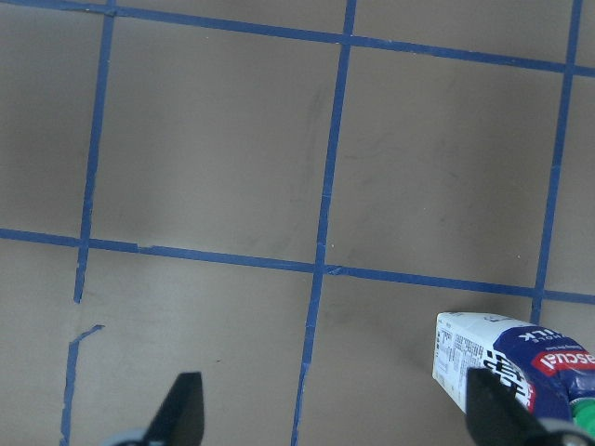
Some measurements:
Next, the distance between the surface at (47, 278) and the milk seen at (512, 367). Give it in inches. The vector from the surface at (47, 278) to the milk seen at (512, 367) has a length of 17.4in.
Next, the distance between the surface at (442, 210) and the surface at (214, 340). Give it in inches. The vector from the surface at (442, 210) to the surface at (214, 340) has a length of 10.9in.
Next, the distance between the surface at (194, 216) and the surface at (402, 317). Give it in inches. The vector from the surface at (194, 216) to the surface at (402, 317) has a length of 9.5in.
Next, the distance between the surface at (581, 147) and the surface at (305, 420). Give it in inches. The vector from the surface at (581, 147) to the surface at (305, 420) has a length of 16.2in.
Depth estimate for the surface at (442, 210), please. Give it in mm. The estimated depth of the surface at (442, 210) from the camera is 453mm.
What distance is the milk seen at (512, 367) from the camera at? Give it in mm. From the viewpoint of this photo, the milk seen at (512, 367) is 323mm away.
